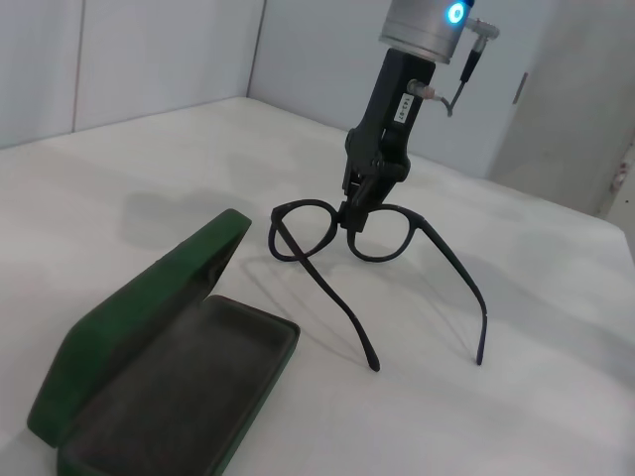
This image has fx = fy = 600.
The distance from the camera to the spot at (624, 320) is 56 cm.
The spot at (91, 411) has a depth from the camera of 30 cm.
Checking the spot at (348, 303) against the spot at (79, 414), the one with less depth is the spot at (79, 414).
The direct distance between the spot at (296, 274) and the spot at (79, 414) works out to 22 cm.
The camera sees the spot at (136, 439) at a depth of 29 cm.
